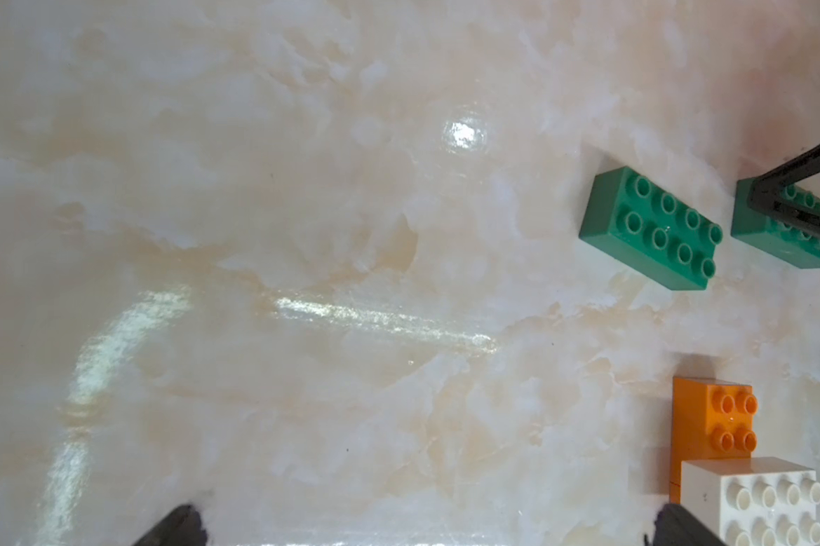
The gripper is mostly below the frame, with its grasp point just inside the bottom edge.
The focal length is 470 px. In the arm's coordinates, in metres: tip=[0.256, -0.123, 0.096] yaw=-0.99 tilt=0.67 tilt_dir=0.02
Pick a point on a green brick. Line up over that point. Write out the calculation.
Green brick: at (639, 223)
Where the gripper would land: (342, 425)
Error right in the picture ≈ 0.125 m
Error up in the picture ≈ 0.074 m
Picture right, in the arm's axes = (cos(yaw), sin(yaw)) = (cos(-0.99), sin(-0.99)) = (0.549, -0.836)
Picture up, in the arm's axes = (-sin(yaw), cos(yaw)) = (0.836, 0.549)
Move = error right × picture right + error up × picture up = 0.125 × (0.549, -0.836) + 0.074 × (0.836, 0.549) = (0.130, -0.064) m
New position = tip + move = (0.256, -0.123) + (0.130, -0.064) = (0.386, -0.187) m
Length of the move = √(0.130² + (-0.064)²) = 0.145 m
Lined up before moving (within 0.02 m)? 0.145 ≥ 0.02, so no
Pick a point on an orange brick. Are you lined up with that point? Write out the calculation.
Orange brick: at (714, 406)
Where the gripper would land: (342, 425)
Error right in the picture ≈ 0.172 m
Error up in the picture ≈ -0.004 m
Picture right, in the arm's axes = (cos(yaw), sin(yaw)) = (cos(-0.99), sin(-0.99)) = (0.549, -0.836)
Picture up, in the arm's axes = (-sin(yaw), cos(yaw)) = (0.836, 0.549)
Move = error right × picture right + error up × picture up = 0.172 × (0.549, -0.836) + (-0.004) × (0.836, 0.549) = (0.091, -0.146) m
New position = tip + move = (0.256, -0.123) + (0.091, -0.146) = (0.347, -0.269) m
Length of the move = √(0.091² + (-0.146)²) = 0.172 m
Lined up (within 0.02 m)? 0.172 ≥ 0.02, so no
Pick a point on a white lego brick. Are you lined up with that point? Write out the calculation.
White lego brick: at (756, 500)
Where the gripper would land: (342, 425)
Error right in the picture ≈ 0.168 m
Error up in the picture ≈ -0.036 m
Picture right, in the arm's axes = (cos(yaw), sin(yaw)) = (cos(-0.99), sin(-0.99)) = (0.549, -0.836)
Picture up, in the arm's axes = (-sin(yaw), cos(yaw)) = (0.836, 0.549)
Move = error right × picture right + error up × picture up = 0.168 × (0.549, -0.836) + (-0.036) × (0.836, 0.549) = (0.062, -0.160) m
New position = tip + move = (0.256, -0.123) + (0.062, -0.160) = (0.318, -0.283) m
Length of the move = √(0.062² + (-0.160)²) = 0.172 m
Lined up (within 0.02 m)? 0.172 ≥ 0.02, so no
